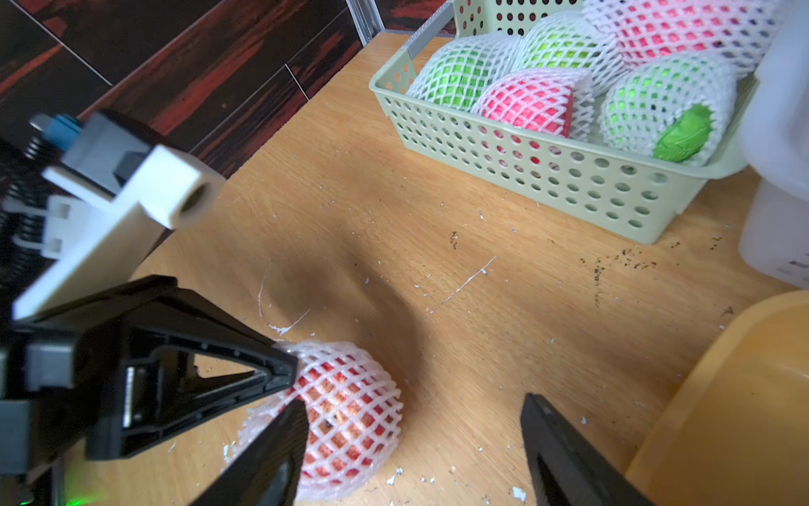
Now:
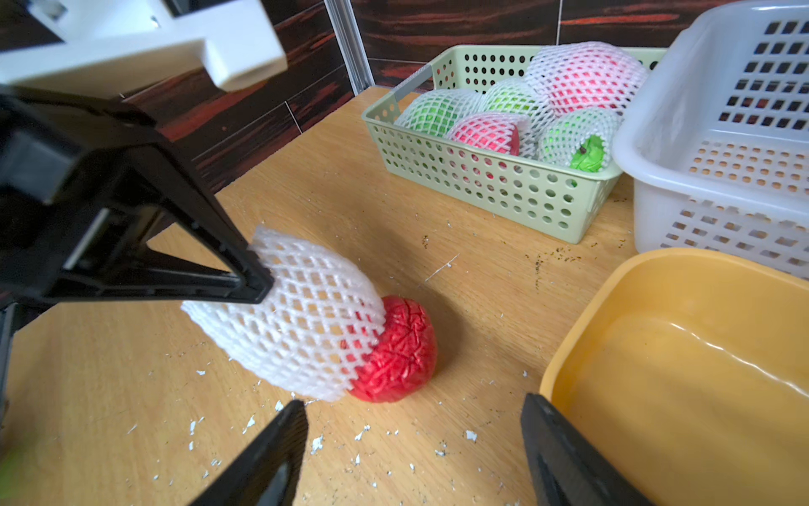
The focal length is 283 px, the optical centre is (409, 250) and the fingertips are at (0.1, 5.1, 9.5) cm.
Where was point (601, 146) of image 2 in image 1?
[706, 119]
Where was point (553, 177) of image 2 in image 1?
[631, 169]
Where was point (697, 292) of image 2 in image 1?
out of view
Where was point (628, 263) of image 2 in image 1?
[758, 310]
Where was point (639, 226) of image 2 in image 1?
[753, 235]
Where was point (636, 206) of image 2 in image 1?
[756, 209]
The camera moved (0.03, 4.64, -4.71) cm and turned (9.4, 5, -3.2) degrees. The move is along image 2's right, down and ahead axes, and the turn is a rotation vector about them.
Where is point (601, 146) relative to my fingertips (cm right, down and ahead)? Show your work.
Match in image 1: (706, 119)
Lens distortion: small
Without the rotation = (706, 119) rotated by (-9.4, -5, 3.2) degrees = (650, 193)
Parallax in x = 650 - 601 = 49 px
Pixels from centre = 650 - 409 = 241 px
Depth = (focal length × move right - pixels from centre × move ahead) / parallax = (283 × 0.03 - 241 × (-4.71)) / 49 = (8.49 - (-1135.11)) / 49 = 1143.6 / 49 = 23.3 cm
Right of the camera ≈ 15.8 cm
Down from the camera ≈ -7.9 cm
Offset = (right, down, depth) - fingertips = (15.8, -7.9, 23.3) - (0.1, 5.1, 9.5) = (15.7, -13.0, 13.8) cm
Between the fingers? no
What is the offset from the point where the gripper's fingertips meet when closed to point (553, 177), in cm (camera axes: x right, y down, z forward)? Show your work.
Match in image 1: (631, 169)
Lens distortion: small
Without the rotation = (631, 169) rotated by (-9.4, -5, 3.2) degrees = (591, 231)
Parallax in y = 231 - 177 = 54 px
Pixels from centre = 231 - 250 = -19 px
Depth = (focal length × move down - pixels from centre × move ahead) / parallax = (283 × 4.64 - (-19) × (-4.71)) / 54 = (1313.12 - 89.49) / 54 = 1223.63 / 54 = 22.7 cm
Right of the camera ≈ 11.6 cm
Down from the camera ≈ -5.4 cm
Offset = (right, down, depth) - fingertips = (11.6, -5.4, 22.7) - (0.1, 5.1, 9.5) = (11.5, -10.5, 13.2) cm
Between the fingers? no
